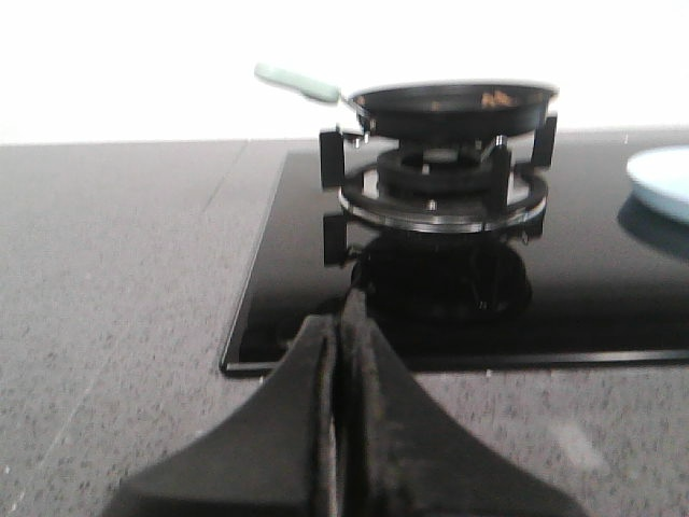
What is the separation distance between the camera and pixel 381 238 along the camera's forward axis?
38.5 cm

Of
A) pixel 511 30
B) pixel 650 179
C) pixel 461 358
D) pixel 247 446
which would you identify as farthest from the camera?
pixel 511 30

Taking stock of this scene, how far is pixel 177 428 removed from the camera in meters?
0.219

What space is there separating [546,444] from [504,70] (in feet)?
1.919

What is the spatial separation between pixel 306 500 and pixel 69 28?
0.753 meters

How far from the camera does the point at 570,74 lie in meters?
0.699

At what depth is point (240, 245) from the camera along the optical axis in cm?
39.2

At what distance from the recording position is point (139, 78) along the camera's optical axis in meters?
0.688

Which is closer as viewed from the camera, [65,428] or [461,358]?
[65,428]

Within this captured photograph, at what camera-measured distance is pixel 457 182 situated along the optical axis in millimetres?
409

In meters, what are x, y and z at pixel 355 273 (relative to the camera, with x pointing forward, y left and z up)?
(0.336, -0.007, -0.024)

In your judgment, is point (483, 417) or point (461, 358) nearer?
point (483, 417)

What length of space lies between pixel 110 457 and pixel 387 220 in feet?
0.824

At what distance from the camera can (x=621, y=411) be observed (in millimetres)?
223

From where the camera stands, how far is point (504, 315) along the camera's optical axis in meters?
0.285

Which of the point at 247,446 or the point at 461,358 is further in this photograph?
the point at 461,358

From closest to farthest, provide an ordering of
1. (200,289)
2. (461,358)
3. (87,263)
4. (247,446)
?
(247,446) < (461,358) < (200,289) < (87,263)

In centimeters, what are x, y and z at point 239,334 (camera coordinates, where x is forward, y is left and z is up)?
(27.7, 5.6, -5.2)

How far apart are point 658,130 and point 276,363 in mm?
663

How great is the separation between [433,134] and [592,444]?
0.736 ft

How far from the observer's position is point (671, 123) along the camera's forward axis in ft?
2.386

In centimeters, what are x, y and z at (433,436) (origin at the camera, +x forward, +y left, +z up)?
(7.2, -1.2, -2.7)

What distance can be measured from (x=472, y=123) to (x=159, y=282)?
232mm
